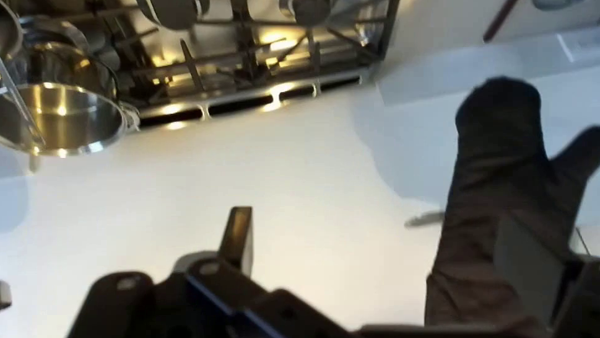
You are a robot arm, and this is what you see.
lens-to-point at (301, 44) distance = 86.7 cm
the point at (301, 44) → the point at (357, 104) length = 19.6 cm
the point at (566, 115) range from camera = 96.5 cm
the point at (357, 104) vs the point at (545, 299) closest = The point at (545, 299)
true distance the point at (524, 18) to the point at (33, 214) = 109.5 cm
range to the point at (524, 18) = 97.7 cm
